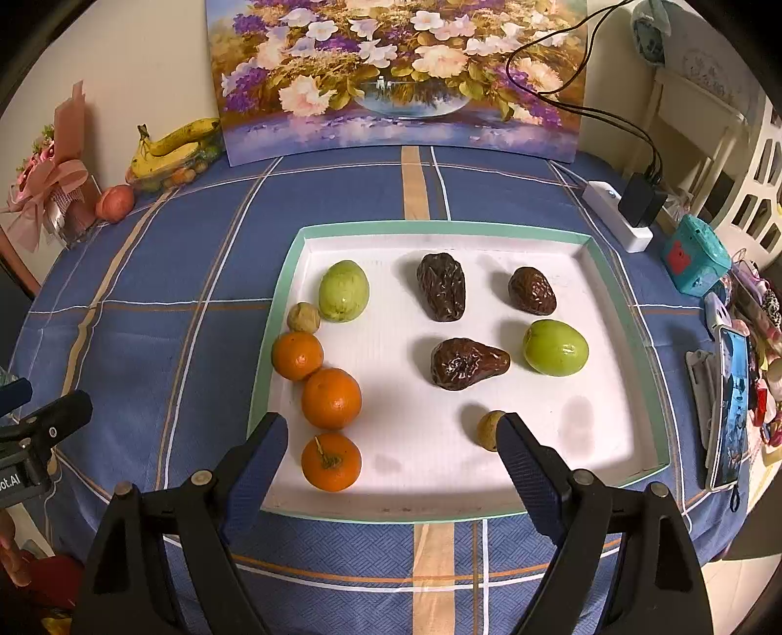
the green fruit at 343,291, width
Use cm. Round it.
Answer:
Probably around 4 cm.
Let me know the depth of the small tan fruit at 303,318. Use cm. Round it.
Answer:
I'd estimate 22 cm.
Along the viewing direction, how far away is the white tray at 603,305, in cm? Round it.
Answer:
Roughly 23 cm.
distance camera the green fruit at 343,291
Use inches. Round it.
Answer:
Somewhere near 8 in.
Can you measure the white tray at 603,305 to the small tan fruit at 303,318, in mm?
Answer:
Approximately 271 mm.
